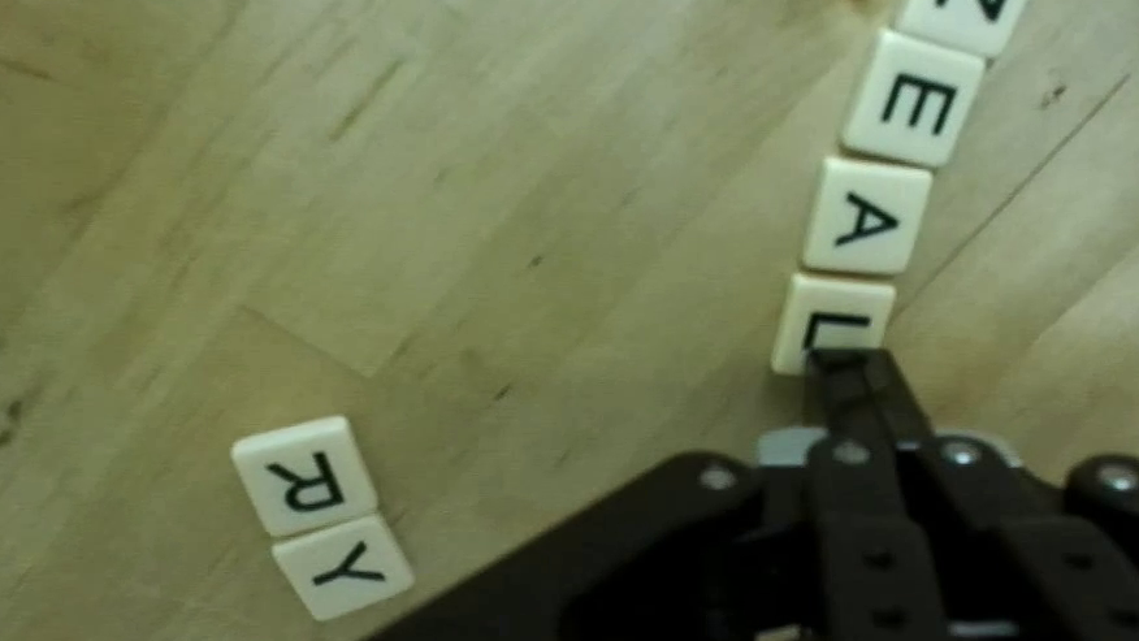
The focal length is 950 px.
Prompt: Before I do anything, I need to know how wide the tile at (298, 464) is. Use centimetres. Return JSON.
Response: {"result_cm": 1.9}

